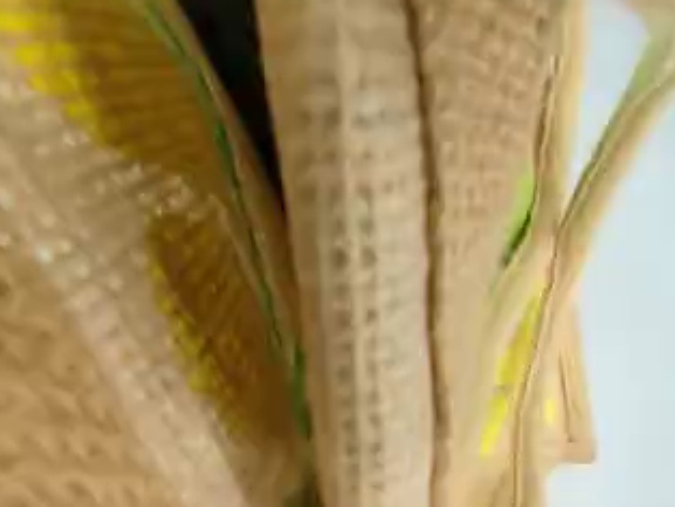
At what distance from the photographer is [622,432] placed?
1361 millimetres

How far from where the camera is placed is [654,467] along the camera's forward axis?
1.38 meters

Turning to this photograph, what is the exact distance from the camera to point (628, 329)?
1326 mm

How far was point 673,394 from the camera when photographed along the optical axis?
136.1cm

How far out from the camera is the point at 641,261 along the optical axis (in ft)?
4.29

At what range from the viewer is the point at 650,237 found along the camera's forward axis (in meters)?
1.30

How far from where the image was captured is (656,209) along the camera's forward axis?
1.29m
